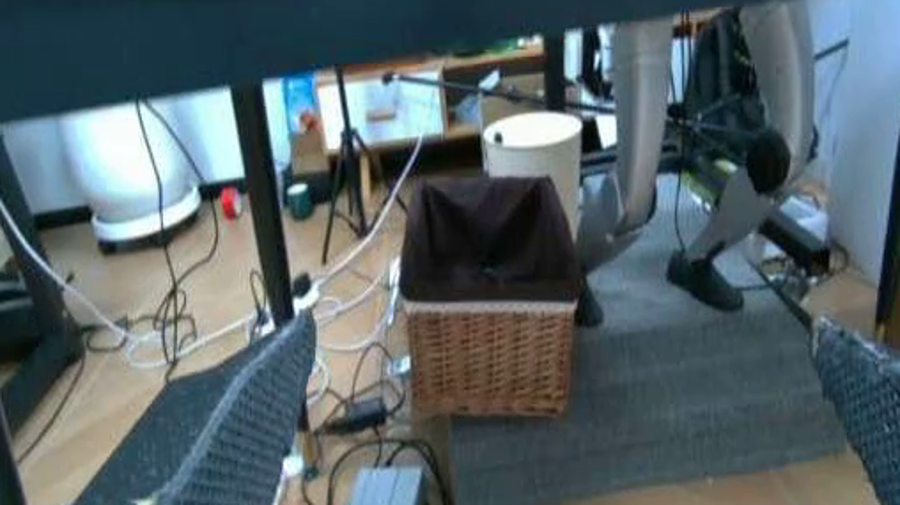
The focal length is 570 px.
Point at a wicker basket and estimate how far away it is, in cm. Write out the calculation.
Pixel: (491, 321)
Edge pixels: (411, 358), (571, 358)
Span in pixels = 571 - 411 = 160 px
Actual span ~ 29.1 cm
Depth = focal length * actual span / span in pixels = 570 * 29.1 / 160 = 103.7 cm
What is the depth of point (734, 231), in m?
1.234
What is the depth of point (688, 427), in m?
1.067
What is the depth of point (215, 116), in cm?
245.8
